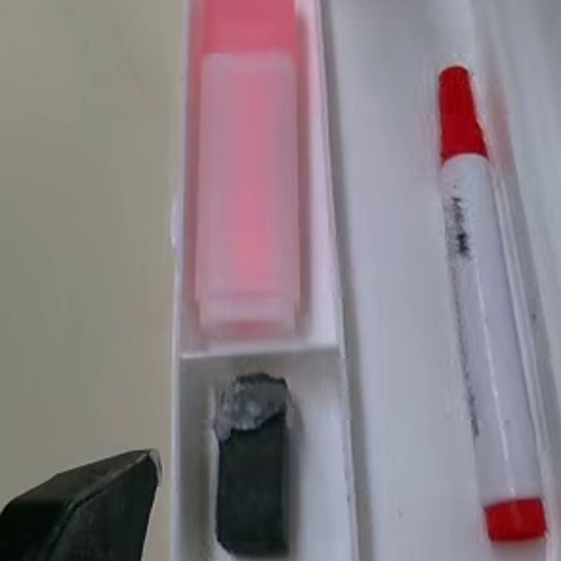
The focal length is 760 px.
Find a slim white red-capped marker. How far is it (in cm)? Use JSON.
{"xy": [495, 380], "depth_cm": 17.0}
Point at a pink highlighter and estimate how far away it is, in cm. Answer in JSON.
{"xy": [249, 260], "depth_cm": 18.6}
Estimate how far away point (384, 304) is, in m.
0.18
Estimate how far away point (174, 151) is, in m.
0.21
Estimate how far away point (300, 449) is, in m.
0.17
